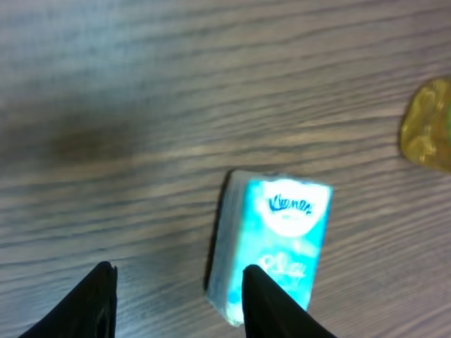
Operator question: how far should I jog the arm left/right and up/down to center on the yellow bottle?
Right by 14.6 cm, up by 2.2 cm.
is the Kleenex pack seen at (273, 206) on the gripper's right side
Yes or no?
Yes.
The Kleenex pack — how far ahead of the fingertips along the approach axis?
5.2 cm.
